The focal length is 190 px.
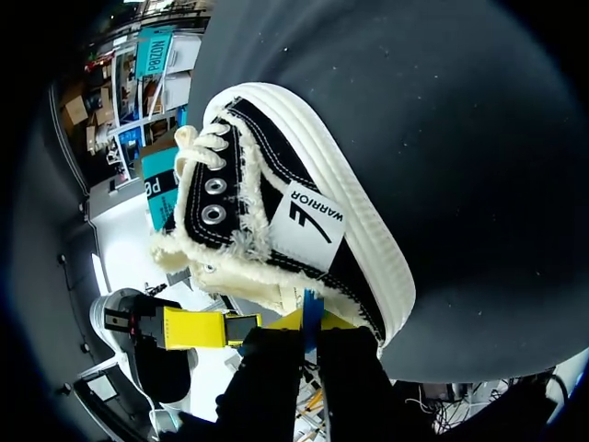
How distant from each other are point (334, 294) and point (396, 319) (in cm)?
4.5

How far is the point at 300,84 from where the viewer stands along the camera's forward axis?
117mm

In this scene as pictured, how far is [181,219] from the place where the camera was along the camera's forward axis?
2.80 inches

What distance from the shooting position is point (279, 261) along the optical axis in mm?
82

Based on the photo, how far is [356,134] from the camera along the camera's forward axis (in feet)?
0.347

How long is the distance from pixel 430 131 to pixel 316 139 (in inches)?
2.71

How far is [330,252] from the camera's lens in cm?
9.2

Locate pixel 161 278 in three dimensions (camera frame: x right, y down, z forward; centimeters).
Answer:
(-254.4, 76.6, 261.7)

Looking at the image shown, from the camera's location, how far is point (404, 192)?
0.098 metres

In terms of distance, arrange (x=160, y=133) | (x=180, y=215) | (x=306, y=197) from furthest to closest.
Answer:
(x=160, y=133)
(x=306, y=197)
(x=180, y=215)

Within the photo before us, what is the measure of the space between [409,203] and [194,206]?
112 millimetres

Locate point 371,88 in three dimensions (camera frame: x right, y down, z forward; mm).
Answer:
(37, -84, 84)

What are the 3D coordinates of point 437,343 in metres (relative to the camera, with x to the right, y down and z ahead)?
(0.100, 0.083, 0.106)

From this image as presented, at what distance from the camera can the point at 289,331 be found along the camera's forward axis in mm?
80

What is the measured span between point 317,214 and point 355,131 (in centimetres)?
6.0

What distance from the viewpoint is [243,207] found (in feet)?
0.287

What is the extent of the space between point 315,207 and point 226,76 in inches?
9.99

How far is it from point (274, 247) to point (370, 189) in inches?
2.75

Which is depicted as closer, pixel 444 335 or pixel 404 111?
pixel 404 111

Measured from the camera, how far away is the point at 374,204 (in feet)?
0.381

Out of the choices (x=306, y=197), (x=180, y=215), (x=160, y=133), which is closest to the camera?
(x=180, y=215)

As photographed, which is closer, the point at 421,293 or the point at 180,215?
the point at 180,215

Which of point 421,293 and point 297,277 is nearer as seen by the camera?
point 297,277
